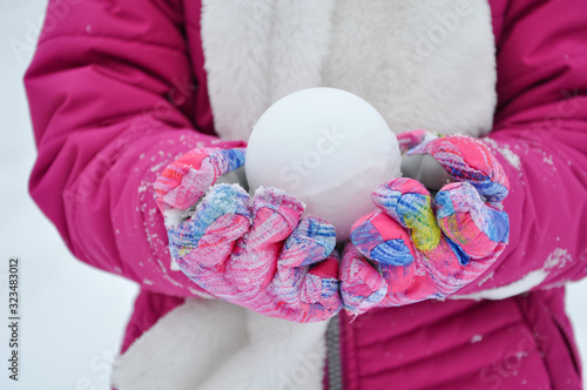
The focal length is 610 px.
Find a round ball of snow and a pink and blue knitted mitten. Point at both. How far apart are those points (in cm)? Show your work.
Round ball of snow: at (324, 154), depth ≈ 37.7 cm
Pink and blue knitted mitten: at (247, 240), depth ≈ 34.9 cm
Difference in the image plane ≈ 6.8 cm
Depth difference = 37.7 - 34.9 = 2.8 cm
Total distance = √(difference in the image plane² + depth difference²) = √(6.8² + 2.8²) = 7.4 cm
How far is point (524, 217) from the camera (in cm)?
44.2
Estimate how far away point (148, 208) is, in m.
0.451
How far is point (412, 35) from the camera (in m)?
0.509
